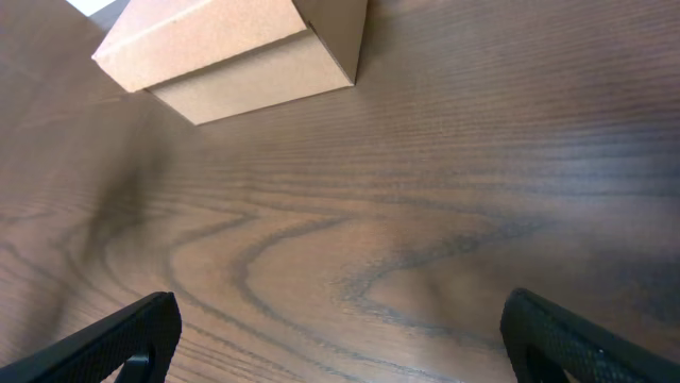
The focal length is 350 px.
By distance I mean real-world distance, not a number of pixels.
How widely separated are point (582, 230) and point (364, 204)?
4.57 inches

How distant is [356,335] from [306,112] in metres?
0.18

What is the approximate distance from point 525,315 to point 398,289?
110 mm

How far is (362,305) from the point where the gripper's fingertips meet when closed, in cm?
10.6

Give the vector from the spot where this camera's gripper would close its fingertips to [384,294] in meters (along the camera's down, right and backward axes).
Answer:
(0.023, 0.027, -0.097)

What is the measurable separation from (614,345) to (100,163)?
0.54 m

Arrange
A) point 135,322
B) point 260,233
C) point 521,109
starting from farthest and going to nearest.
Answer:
point 260,233 → point 521,109 → point 135,322

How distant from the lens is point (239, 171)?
0.30 m

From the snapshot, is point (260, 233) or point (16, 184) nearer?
point (260, 233)

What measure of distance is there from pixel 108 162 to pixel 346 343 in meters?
0.41

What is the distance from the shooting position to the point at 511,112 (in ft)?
0.66

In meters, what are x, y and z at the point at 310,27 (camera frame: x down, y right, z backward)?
(-0.106, -0.017, -0.223)

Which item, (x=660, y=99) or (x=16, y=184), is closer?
(x=660, y=99)

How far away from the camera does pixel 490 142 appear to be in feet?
0.65

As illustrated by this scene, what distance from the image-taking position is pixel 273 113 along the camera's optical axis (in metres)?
0.31

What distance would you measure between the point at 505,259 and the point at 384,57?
17.8 centimetres

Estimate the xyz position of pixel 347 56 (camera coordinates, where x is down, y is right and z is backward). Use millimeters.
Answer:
(-104, 9, -269)

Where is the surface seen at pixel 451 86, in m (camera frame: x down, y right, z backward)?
(-0.069, 0.076, -0.229)

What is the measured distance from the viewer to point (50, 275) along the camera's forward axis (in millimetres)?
389

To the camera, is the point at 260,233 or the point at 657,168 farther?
the point at 260,233

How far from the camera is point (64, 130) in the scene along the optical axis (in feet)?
1.90

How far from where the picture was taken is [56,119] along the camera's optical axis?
62.7 cm

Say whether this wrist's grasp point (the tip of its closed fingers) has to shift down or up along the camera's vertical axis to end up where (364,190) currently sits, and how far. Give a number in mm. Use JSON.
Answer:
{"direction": "up", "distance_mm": 34}

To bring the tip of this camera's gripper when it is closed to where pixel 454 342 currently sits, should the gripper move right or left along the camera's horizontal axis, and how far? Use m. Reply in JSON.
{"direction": "right", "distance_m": 0.057}

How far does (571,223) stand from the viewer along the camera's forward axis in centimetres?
16.2

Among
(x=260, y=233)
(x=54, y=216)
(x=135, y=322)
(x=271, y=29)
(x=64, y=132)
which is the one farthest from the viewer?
(x=64, y=132)

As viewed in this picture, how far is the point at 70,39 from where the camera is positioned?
0.85 metres
